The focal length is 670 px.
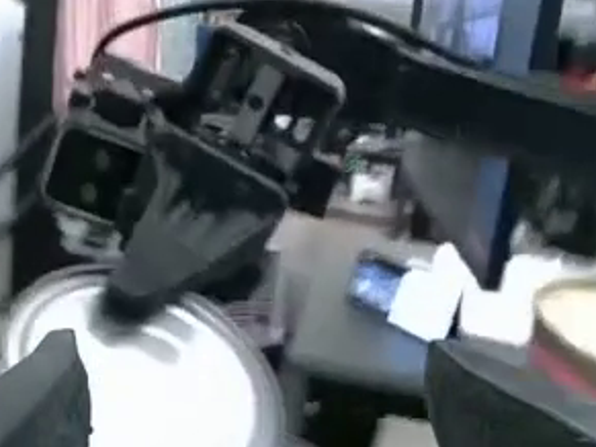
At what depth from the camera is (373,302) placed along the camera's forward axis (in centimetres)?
86.7

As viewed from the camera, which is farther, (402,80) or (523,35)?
(523,35)

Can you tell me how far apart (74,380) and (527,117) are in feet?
0.982

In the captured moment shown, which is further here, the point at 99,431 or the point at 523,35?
the point at 523,35

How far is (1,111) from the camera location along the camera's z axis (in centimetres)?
361.4

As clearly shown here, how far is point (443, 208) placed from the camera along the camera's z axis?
831 mm

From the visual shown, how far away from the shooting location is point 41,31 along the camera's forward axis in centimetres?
273.2

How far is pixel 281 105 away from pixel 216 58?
1.29 inches

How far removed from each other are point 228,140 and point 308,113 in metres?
0.036

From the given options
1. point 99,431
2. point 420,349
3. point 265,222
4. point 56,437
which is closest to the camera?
point 56,437

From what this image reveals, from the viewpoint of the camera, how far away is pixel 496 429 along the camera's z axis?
89mm

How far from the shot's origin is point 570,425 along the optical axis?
0.076 metres

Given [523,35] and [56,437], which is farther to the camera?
[523,35]

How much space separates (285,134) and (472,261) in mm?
455

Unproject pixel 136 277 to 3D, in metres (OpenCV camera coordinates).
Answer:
(-0.051, 0.017, 0.205)

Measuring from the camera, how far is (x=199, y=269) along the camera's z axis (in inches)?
8.61

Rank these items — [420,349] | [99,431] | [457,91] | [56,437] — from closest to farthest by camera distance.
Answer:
[56,437]
[99,431]
[457,91]
[420,349]

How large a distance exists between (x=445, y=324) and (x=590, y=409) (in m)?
0.734

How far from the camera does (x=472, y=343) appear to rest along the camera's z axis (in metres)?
0.820

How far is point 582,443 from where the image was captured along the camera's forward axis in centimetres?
7.3

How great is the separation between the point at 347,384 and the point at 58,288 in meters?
0.561

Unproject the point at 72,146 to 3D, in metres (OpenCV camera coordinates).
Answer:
(-0.100, -0.034, 0.284)

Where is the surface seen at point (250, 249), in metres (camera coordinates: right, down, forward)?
(-0.018, 0.010, 0.248)
